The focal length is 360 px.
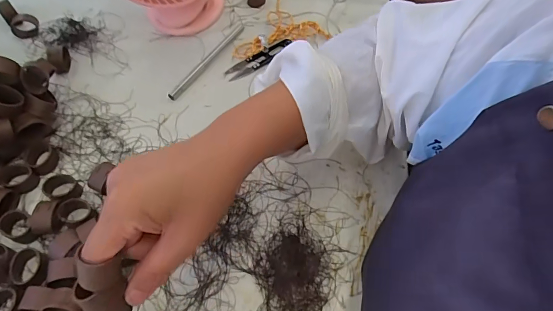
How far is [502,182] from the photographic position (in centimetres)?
19.7

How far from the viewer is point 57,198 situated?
1.138 feet

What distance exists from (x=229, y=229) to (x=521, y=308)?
247 millimetres

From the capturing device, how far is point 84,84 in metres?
0.441

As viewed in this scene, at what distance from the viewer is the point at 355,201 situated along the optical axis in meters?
0.380

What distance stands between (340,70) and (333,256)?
0.173 m

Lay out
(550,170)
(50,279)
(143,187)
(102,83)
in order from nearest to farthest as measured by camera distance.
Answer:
(550,170), (143,187), (50,279), (102,83)

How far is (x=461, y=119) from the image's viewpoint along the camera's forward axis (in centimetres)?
24.5

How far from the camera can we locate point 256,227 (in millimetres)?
360

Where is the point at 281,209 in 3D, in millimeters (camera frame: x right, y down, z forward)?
(5, 54, 369)

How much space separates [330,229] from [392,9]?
214 millimetres

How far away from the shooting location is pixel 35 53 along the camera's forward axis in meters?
0.453

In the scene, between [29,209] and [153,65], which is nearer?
[29,209]

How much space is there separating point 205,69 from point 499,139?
353 millimetres

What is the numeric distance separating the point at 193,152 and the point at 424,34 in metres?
0.199

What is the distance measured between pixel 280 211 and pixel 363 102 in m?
0.135

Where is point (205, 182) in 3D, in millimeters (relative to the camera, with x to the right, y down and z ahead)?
(-47, 18, 243)

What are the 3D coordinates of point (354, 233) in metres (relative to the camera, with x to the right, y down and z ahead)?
(0.077, 0.077, 0.359)

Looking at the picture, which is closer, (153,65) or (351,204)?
(351,204)

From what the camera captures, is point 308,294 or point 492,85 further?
point 308,294

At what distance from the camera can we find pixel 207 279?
331mm

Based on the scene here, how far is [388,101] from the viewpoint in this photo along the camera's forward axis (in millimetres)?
313

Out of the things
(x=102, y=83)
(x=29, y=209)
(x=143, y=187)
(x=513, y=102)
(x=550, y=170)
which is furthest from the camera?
(x=102, y=83)
